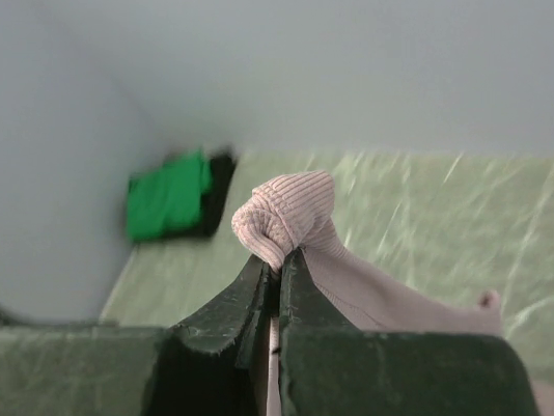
Are the camera and pixel <437, 156> separated by more than 1300 millimeters? No.
Are the camera and pixel <521, 289> separated by more than 1000 millimeters? No.
Are the camera and pixel <274, 272> separated by more than 60 millimeters? Yes.
Are the camera and pixel <322, 91> separated by more than 400 millimeters? Yes.
Are the camera and pixel <413, 155> separated by more than 600 millimeters? Yes.
Are the camera and pixel <184, 148> separated by more than 600 millimeters? Yes.
